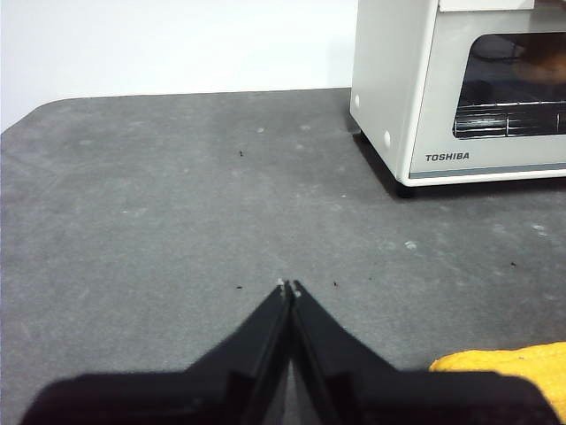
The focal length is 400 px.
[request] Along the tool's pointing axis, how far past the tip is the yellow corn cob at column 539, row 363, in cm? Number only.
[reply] 6.1
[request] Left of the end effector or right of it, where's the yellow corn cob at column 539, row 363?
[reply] right
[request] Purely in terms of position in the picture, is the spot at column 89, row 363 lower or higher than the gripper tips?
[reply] lower
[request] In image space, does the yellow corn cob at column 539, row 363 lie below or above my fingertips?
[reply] below
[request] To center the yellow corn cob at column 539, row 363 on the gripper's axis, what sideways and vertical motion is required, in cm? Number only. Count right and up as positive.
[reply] (12.7, -7.3)
